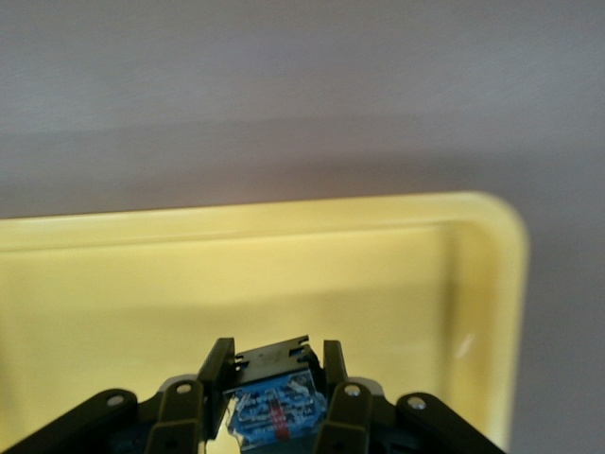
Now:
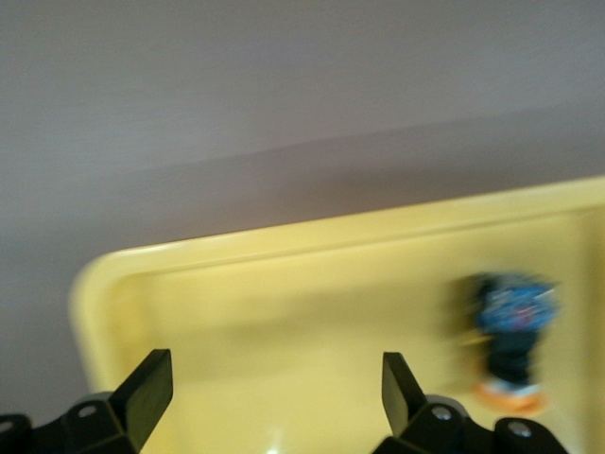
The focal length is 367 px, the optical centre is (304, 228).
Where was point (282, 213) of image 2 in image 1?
[131, 199]
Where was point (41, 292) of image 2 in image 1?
out of view
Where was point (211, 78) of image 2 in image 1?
[51, 41]
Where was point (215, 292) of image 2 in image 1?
[57, 278]
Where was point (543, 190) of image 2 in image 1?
[394, 201]
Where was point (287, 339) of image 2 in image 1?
[137, 331]
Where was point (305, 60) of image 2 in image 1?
[160, 34]
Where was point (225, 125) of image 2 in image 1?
[68, 97]
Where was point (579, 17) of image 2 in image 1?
[450, 25]
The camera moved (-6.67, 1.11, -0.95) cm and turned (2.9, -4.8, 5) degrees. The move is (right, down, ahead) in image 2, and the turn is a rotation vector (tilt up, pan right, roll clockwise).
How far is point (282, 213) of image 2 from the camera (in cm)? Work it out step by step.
In image 1: (131, 199)
Lens distortion: small
With the camera's turn undone = (131, 199) rotated by (-2.9, 4.8, -5) degrees = (166, 232)
Parallax in x = 166 − 282 = -116 px
Pixels from centre = 166 − 304 = -138 px
Depth = (focal length × move right − pixels from centre × move ahead) / parallax = (367 × (-6.67) − (-138) × (-0.95)) / (-116) = (-2447.89 − 131.1) / (-116) = -2578.99 / (-116) = 22.2 cm
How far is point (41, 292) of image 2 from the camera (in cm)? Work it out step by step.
In image 1: out of view, so can't triangulate
Depth by eye ≈ 23.3 cm
